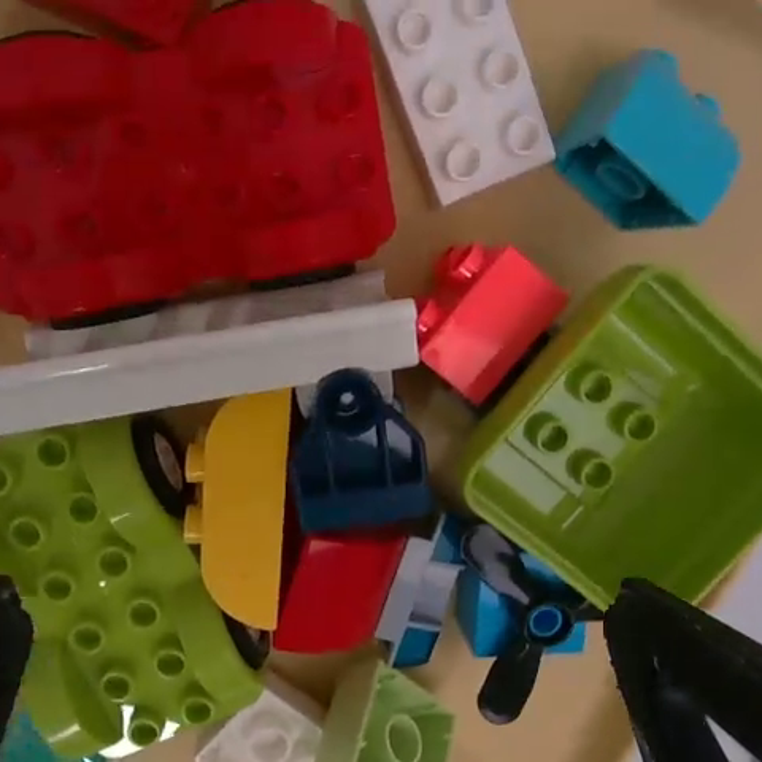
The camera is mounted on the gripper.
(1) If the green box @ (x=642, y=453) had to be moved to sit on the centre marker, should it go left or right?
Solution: left
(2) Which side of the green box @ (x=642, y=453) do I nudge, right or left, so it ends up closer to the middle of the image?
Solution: right
